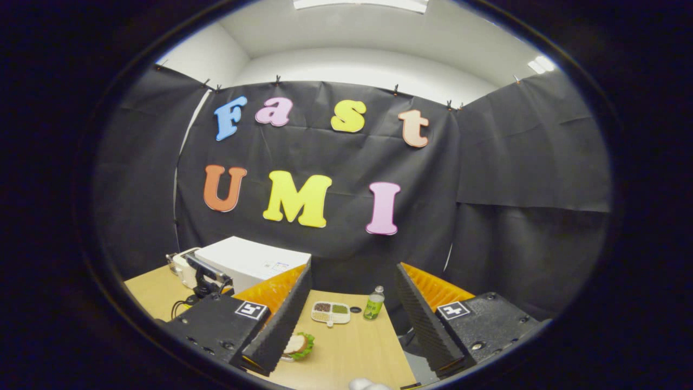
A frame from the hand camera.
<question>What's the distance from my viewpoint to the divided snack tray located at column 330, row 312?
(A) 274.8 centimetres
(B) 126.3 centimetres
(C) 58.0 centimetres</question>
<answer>(C)</answer>
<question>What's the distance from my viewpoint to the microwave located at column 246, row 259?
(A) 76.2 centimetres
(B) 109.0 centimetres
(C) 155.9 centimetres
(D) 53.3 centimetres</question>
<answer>(D)</answer>
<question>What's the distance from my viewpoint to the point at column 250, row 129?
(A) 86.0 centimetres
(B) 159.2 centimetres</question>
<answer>(A)</answer>
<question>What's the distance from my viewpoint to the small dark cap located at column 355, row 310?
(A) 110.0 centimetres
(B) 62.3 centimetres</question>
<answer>(B)</answer>
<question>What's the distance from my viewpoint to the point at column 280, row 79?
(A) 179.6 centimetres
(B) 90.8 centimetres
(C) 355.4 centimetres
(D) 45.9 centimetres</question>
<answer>(B)</answer>
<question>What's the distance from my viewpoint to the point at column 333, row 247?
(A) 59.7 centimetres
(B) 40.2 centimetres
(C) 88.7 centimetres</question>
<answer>(C)</answer>
